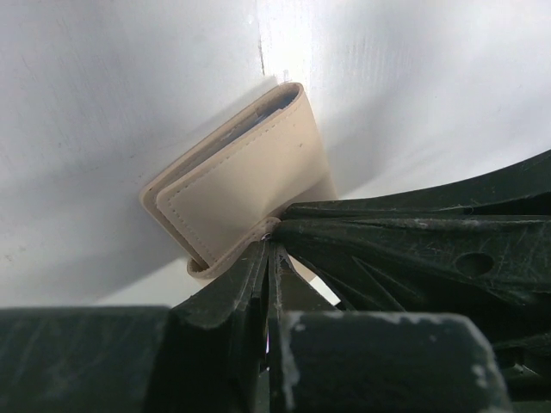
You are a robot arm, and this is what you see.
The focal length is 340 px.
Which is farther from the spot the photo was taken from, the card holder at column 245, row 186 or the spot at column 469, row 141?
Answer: the spot at column 469, row 141
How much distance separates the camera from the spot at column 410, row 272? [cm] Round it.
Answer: approximately 12 cm
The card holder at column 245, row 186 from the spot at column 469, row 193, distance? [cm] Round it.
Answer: approximately 8 cm
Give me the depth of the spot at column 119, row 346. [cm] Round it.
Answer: approximately 3 cm
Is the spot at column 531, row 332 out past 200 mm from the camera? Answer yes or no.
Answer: no
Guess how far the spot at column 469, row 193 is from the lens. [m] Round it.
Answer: approximately 0.12 m
